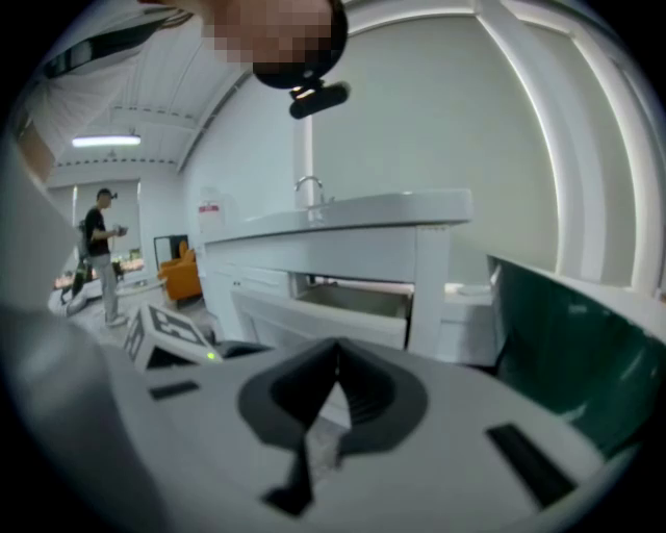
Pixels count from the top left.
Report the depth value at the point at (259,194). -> 110.8 cm
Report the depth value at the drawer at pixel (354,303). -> 38.4 cm
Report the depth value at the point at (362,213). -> 26.0 cm
